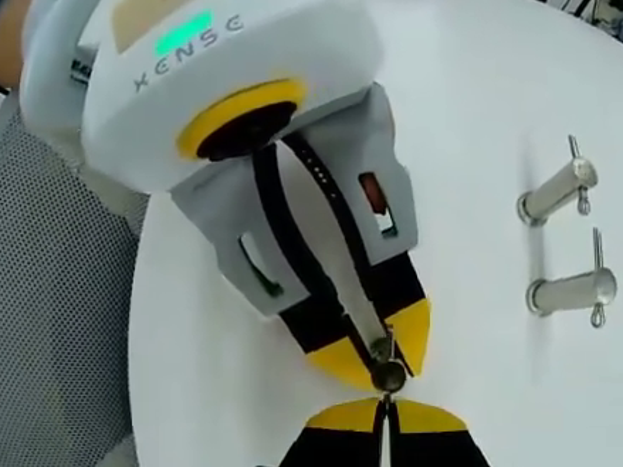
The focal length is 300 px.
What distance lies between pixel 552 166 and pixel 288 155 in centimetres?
20.3

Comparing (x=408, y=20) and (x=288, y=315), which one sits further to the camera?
(x=408, y=20)

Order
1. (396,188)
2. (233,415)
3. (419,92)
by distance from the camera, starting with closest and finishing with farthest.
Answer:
(396,188) → (233,415) → (419,92)

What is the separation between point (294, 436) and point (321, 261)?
110mm

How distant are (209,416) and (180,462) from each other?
53 mm

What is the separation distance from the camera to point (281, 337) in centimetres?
17.3

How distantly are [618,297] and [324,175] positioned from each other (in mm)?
236

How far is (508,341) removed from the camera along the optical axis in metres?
0.147

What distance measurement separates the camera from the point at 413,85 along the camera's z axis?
21.5 centimetres

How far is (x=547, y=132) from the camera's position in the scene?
18.6 centimetres

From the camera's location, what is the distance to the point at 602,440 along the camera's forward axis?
4.01 inches

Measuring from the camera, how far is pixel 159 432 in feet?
0.545

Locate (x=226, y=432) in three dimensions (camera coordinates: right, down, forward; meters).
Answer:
(-0.063, 0.124, 0.160)

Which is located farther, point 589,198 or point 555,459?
point 589,198

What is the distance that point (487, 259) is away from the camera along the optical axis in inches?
6.50

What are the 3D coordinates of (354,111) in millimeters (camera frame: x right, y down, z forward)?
(13, -43, 99)

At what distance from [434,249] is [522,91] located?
0.183 metres

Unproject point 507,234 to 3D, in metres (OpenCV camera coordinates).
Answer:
(0.127, -0.002, 0.167)

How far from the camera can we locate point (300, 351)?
0.168 metres

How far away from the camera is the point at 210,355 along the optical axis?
177mm

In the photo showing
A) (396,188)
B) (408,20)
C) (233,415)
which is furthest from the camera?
(408,20)

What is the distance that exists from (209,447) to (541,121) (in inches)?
14.26

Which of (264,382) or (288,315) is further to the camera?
(264,382)
